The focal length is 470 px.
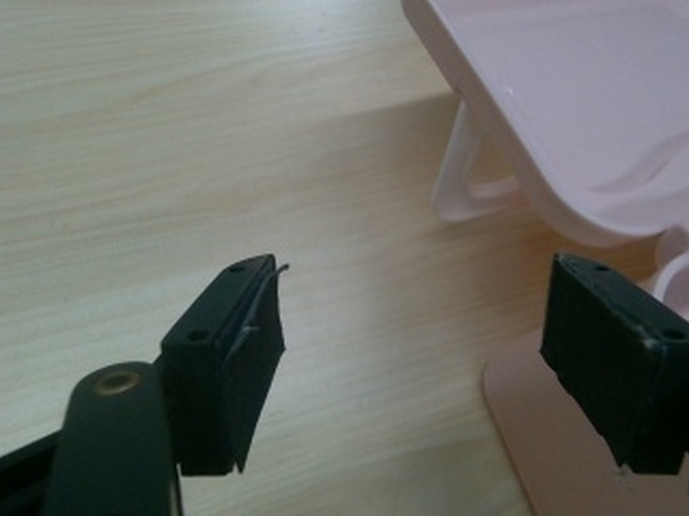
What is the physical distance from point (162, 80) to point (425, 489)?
25.8 centimetres

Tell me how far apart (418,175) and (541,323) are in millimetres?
110

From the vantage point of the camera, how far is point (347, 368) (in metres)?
0.23

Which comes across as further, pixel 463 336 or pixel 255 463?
pixel 463 336

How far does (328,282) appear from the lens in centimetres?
24.4

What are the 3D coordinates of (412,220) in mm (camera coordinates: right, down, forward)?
(39, -21, 265)

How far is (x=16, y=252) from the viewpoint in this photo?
22.5 cm

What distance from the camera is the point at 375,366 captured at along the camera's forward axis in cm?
23.3

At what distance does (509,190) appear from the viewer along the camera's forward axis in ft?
0.83

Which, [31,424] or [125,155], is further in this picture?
[125,155]

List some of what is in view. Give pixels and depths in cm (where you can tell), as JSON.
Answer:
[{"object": "box", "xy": [558, 452], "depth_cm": 19.0}, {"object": "lid", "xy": [642, 119]}]

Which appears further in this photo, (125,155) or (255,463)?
(125,155)

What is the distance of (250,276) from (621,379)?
6.7 centimetres

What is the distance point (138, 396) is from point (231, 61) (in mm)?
261

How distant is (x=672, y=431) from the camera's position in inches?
2.71

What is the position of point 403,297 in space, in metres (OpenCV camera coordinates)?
(0.032, 0.021, 0.248)

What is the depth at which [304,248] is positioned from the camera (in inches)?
9.80

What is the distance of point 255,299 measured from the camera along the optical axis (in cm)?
8.7
